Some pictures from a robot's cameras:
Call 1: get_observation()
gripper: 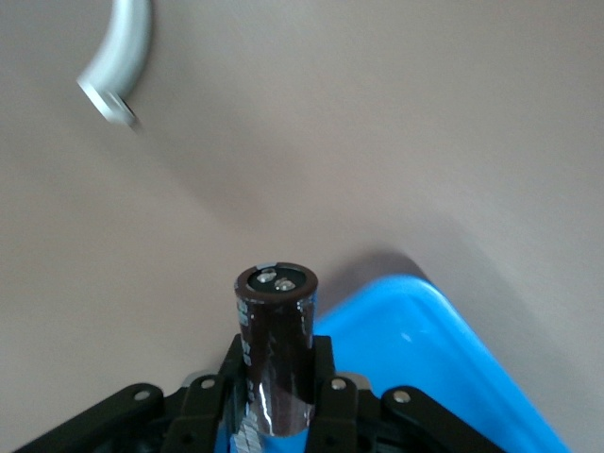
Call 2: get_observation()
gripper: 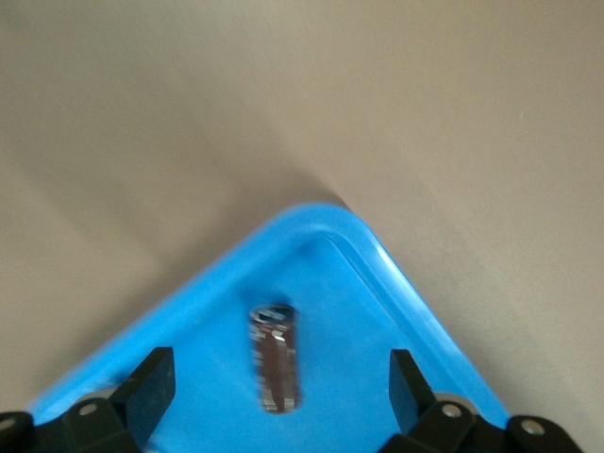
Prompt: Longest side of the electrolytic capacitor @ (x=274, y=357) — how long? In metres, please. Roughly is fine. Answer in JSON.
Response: {"result_m": 0.06}

